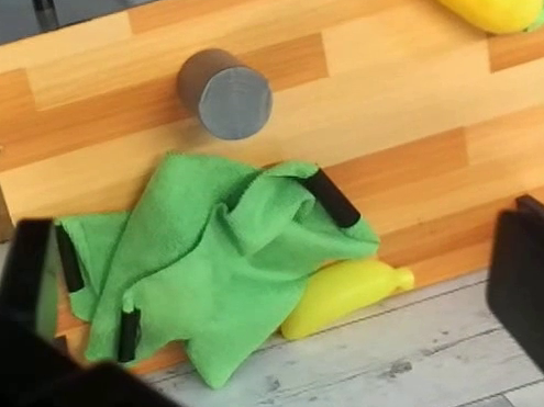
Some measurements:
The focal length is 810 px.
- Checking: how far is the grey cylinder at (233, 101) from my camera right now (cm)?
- The grey cylinder at (233, 101) appears at a camera distance of 46 cm.
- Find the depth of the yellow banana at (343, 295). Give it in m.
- The depth of the yellow banana at (343, 295) is 0.56 m.
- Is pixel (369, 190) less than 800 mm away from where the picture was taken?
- Yes
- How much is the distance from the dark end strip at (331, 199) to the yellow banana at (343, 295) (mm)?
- Measured point to point, the dark end strip at (331, 199) and the yellow banana at (343, 295) are 71 mm apart.
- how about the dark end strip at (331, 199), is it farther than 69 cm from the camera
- No
